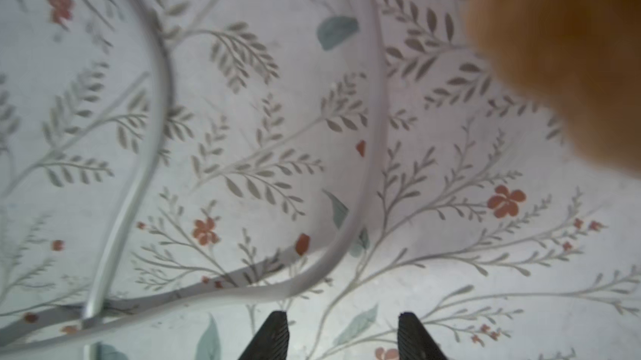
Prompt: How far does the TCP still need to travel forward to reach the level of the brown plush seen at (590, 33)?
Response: 5.2 centimeters more.

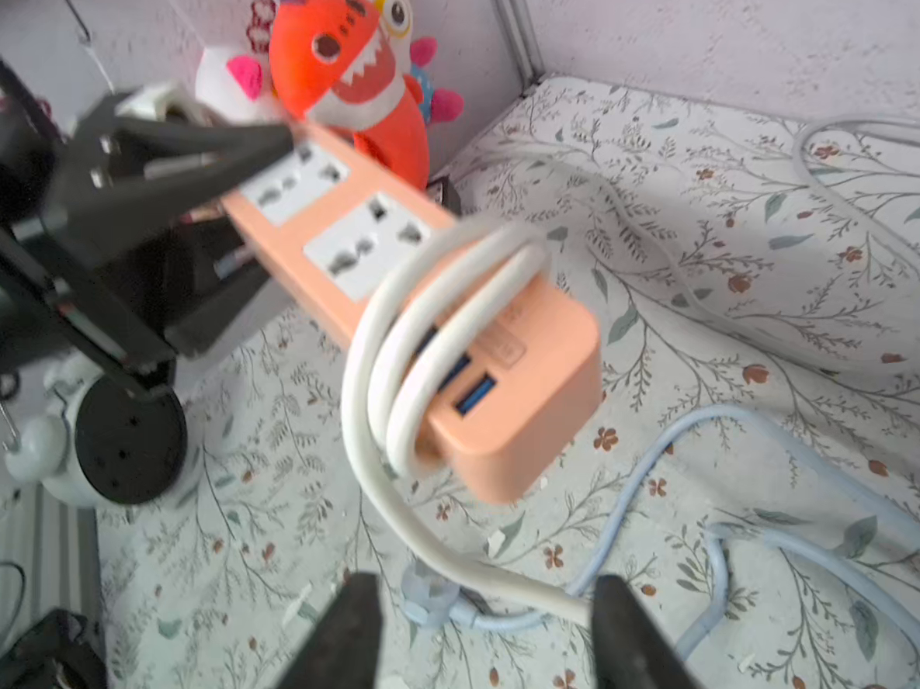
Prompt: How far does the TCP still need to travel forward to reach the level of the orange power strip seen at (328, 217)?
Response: 10.3 centimeters more.

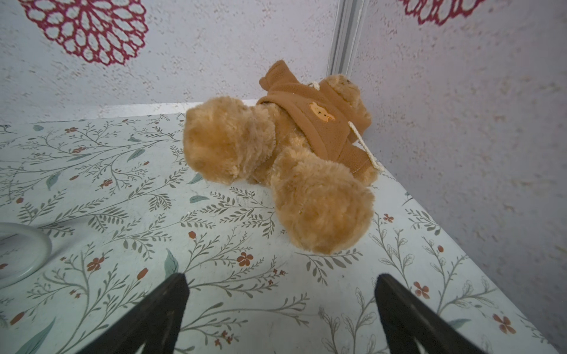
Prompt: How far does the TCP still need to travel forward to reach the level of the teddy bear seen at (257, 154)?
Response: 11.4 centimeters more.

